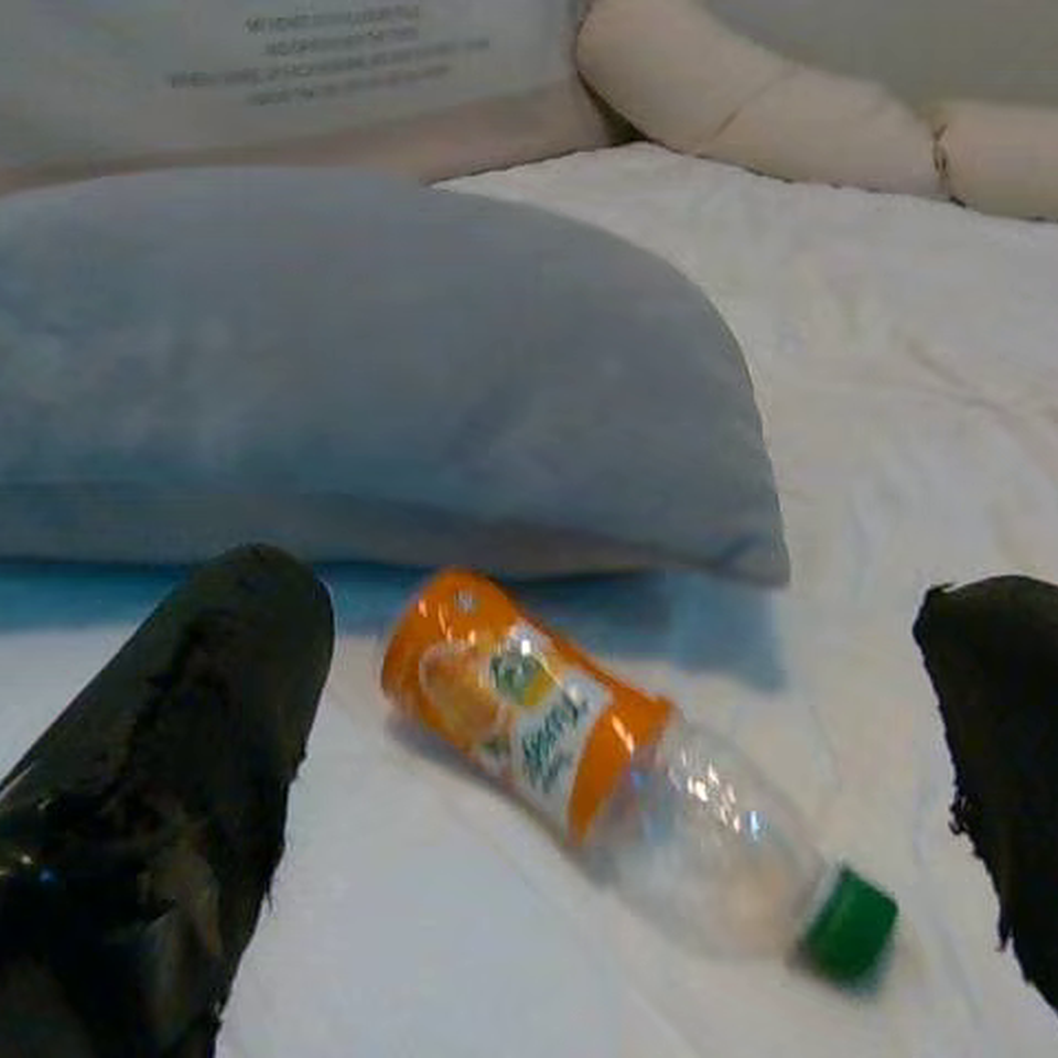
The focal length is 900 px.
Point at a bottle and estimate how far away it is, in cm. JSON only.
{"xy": [644, 792], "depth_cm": 29.3}
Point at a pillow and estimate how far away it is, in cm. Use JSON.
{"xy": [179, 364], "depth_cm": 31.7}
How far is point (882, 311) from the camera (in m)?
0.72
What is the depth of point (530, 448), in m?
0.33
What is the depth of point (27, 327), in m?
0.32
